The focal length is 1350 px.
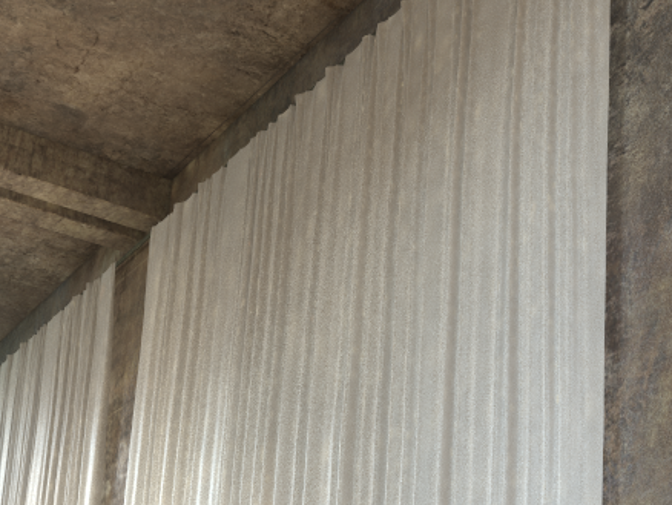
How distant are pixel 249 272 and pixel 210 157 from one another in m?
2.55

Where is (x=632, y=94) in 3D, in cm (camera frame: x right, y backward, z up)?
(195, -949, 100)

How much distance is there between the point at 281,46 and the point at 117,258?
4673 mm

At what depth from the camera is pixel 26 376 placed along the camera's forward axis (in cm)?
1931

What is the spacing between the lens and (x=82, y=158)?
1613 cm

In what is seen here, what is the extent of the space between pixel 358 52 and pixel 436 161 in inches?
85.3

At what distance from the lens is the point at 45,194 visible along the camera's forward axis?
15991 millimetres

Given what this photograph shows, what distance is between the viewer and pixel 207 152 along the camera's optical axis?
52.1ft

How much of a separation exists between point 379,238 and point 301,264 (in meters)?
1.33

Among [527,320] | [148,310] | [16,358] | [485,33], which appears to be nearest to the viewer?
[527,320]

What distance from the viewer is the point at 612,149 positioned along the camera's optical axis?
374 inches

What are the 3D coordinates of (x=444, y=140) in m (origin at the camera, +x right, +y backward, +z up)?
(0.84, -11.10, 0.85)

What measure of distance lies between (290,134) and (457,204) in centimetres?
342

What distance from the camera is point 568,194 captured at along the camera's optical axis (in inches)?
372

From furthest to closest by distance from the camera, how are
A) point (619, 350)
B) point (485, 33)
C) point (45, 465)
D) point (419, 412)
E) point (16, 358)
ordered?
point (16, 358) > point (45, 465) > point (485, 33) > point (419, 412) > point (619, 350)

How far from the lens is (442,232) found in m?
10.7

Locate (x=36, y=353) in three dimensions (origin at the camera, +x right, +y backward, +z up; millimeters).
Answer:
(-4274, -19168, -1399)

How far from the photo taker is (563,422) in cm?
875

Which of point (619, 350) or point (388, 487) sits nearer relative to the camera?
point (619, 350)

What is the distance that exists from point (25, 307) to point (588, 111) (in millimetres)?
12663

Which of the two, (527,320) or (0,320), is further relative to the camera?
(0,320)

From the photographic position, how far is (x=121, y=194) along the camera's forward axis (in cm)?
1624

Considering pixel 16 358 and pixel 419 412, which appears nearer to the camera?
pixel 419 412
